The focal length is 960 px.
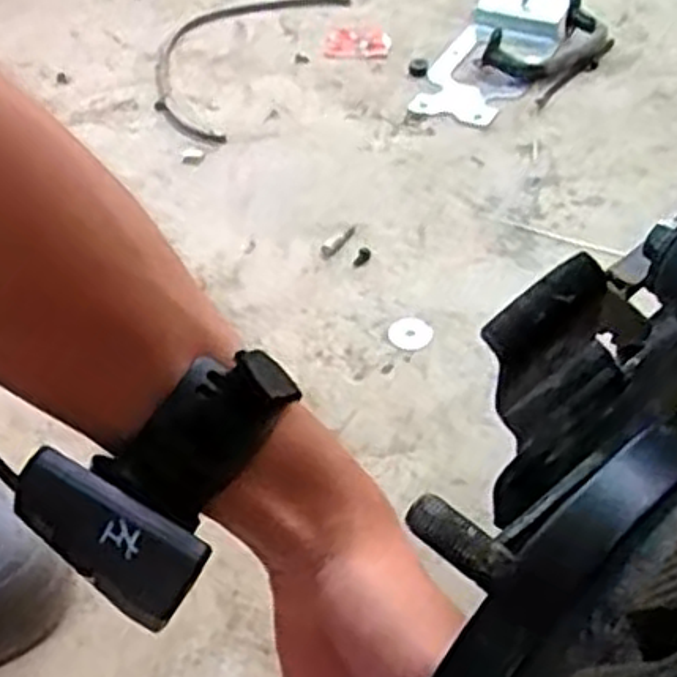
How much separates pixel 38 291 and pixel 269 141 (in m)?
0.576

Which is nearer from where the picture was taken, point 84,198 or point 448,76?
point 84,198

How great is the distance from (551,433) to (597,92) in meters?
0.764

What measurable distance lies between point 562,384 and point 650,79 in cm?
80.3

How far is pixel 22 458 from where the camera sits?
0.598 m

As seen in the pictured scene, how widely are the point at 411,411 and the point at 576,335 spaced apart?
380 millimetres

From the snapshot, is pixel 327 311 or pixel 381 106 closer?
pixel 327 311

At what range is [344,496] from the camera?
0.340 metres

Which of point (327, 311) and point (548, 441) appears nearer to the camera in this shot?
point (548, 441)

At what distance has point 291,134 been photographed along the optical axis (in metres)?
0.879

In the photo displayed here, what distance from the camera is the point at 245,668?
468 mm

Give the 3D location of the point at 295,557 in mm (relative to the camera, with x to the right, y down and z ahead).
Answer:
(-15, 79, 339)

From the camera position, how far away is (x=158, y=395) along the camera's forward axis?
1.112ft

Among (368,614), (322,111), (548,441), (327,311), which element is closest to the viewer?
(548,441)

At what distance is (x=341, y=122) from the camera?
0.889 metres

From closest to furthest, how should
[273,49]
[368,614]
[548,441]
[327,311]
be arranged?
[548,441] → [368,614] → [327,311] → [273,49]

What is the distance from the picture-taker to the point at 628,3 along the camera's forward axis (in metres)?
1.066

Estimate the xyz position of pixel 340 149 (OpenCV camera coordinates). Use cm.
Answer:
(0.1, -16.6, 85.5)

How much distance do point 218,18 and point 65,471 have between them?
32.40 inches

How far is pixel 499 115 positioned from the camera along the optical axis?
900 millimetres

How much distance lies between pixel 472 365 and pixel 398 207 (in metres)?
0.199

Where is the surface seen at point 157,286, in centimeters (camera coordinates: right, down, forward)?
(-6.3, -1.8, 33.5)

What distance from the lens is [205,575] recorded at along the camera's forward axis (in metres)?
0.515
